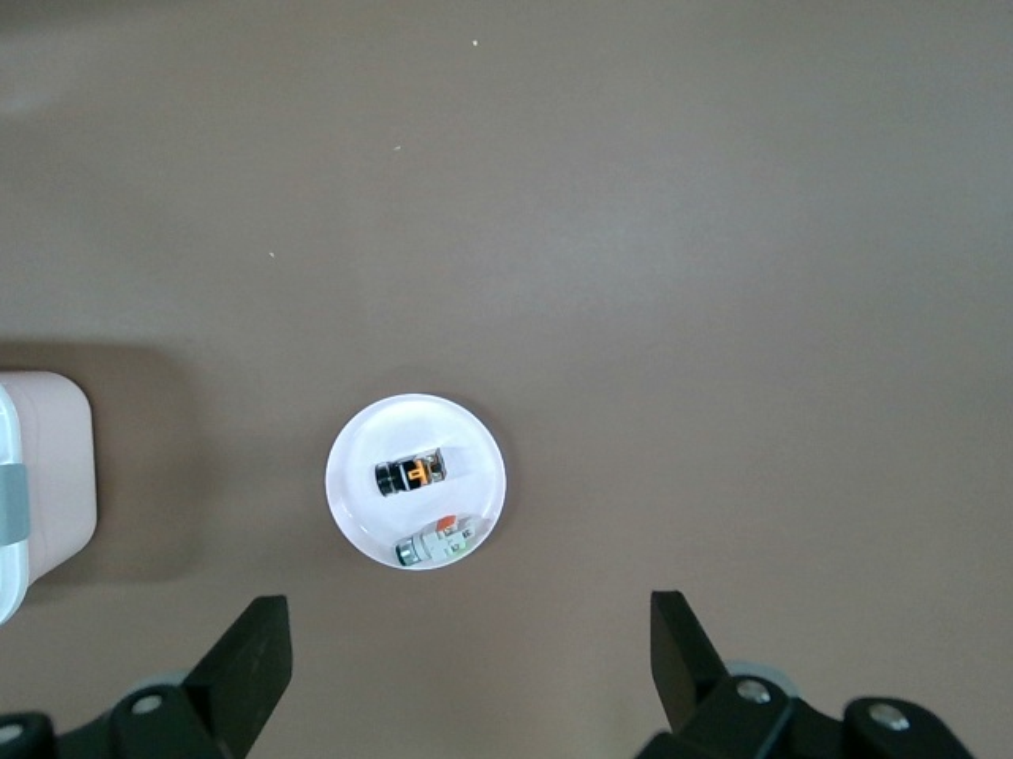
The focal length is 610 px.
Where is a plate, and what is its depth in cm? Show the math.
Location: (399, 427)
Opposite edges: (326, 482), (505, 482)
Size in the image = 505 − 326 = 179 px
Real size ≈ 18.4 cm
Distance = focal length × real size / size in the image = 610 × 18.4 / 179 = 62.7 cm
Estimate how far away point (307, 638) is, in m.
0.66
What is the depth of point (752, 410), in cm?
63.7
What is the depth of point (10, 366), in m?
0.63
